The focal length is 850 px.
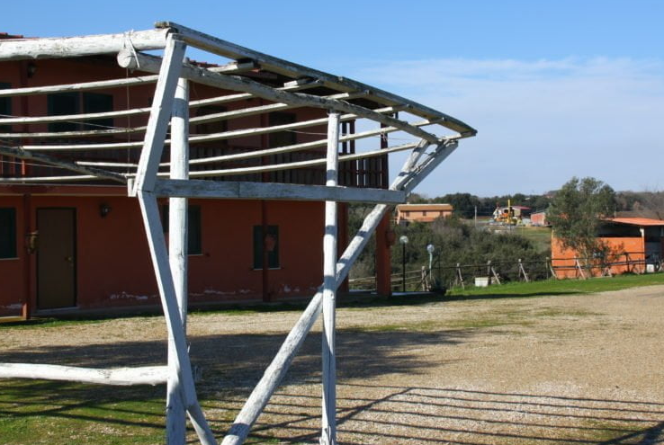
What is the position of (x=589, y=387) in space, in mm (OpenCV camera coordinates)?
(3001, 1917, 9884)

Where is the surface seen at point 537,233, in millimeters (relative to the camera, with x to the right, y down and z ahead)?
(17951, 943, 73988)

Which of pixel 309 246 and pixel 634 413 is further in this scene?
pixel 309 246

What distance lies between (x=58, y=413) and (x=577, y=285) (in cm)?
2379

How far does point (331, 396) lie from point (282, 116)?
1812cm

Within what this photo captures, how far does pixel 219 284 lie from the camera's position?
21.6 metres

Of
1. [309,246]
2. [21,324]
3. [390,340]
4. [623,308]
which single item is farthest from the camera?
[309,246]

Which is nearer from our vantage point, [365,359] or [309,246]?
[365,359]

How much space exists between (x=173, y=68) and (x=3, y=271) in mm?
15219

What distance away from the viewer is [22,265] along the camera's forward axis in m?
18.0

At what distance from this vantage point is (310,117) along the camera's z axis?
2345 centimetres

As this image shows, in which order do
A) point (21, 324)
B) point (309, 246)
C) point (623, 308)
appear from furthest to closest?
point (309, 246) > point (623, 308) > point (21, 324)

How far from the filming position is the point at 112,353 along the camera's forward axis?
1237 cm

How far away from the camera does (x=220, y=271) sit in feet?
70.9

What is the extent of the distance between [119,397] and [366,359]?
4088 mm

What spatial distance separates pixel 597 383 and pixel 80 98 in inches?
530

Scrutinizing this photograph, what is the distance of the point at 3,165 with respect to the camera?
16928 millimetres

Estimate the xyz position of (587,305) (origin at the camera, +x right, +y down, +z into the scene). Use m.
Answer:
(6.30, 2.05, 20.96)

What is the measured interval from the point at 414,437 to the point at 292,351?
2.78m

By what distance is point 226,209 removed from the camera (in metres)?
21.6

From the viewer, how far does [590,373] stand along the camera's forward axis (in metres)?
10.8

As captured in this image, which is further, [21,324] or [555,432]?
[21,324]

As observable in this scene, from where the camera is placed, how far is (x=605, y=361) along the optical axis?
1171 centimetres
